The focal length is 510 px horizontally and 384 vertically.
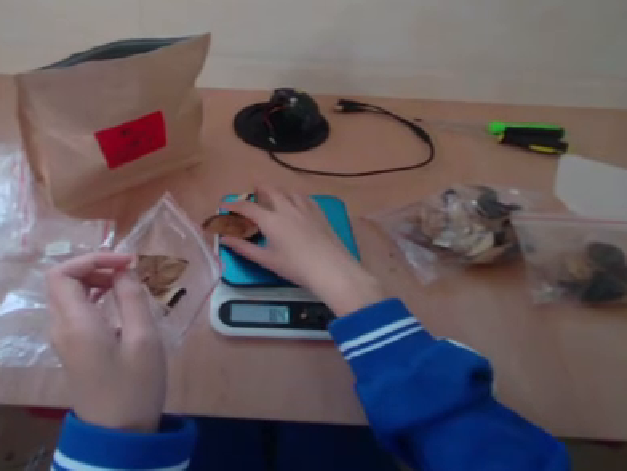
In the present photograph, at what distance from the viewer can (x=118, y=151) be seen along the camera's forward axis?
44.0cm

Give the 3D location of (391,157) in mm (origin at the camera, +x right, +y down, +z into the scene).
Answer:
(93, -128, 631)

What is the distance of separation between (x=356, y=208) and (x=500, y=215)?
0.14 meters

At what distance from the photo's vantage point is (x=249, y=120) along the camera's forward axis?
0.63 meters

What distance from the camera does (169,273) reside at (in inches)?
15.39

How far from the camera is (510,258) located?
52.8 cm

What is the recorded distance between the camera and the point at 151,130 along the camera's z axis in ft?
1.46

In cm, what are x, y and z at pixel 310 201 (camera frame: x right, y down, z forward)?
(-0.4, -4.1, 46.5)

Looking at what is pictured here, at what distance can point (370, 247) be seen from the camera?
0.54 metres

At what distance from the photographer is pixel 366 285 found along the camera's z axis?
1.288ft

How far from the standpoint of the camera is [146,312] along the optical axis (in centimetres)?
30.1

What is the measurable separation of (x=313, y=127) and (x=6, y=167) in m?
0.37

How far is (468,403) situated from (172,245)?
0.778 feet

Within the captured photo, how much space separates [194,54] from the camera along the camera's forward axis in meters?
0.40

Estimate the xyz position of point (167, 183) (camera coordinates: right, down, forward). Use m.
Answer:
(-0.162, -0.075, 0.551)
